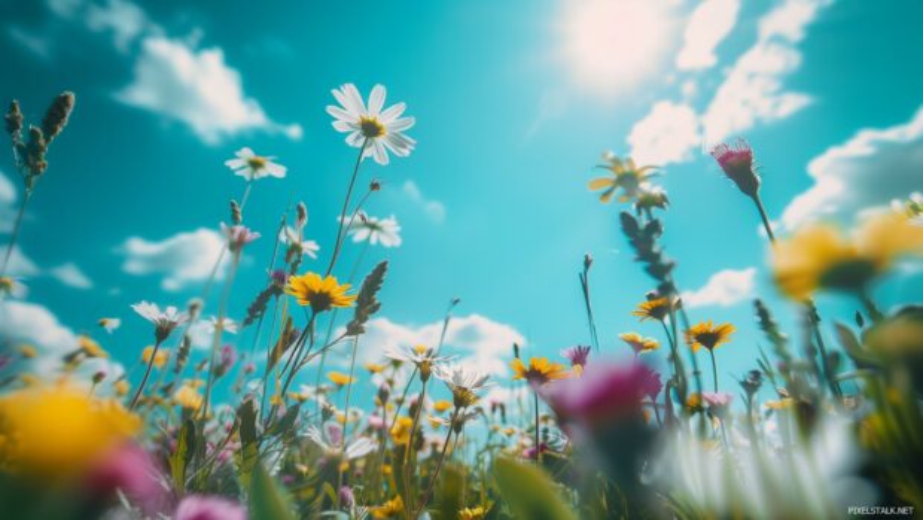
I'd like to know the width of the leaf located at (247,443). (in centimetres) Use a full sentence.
The real-world width of the leaf located at (247,443) is close to 1.2 cm.

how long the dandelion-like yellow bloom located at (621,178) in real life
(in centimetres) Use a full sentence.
The overall length of the dandelion-like yellow bloom located at (621,178) works out to 4.2 cm.

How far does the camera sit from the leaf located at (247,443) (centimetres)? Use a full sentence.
From where the picture was taken, the leaf located at (247,443) is about 38.3 cm away.

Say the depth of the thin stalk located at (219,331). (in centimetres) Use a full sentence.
Looking through the camera, the thin stalk located at (219,331) is about 39.1 cm away.

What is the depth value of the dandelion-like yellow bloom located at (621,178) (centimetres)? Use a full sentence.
In this image, the depth of the dandelion-like yellow bloom located at (621,178) is roughly 35.5 cm.

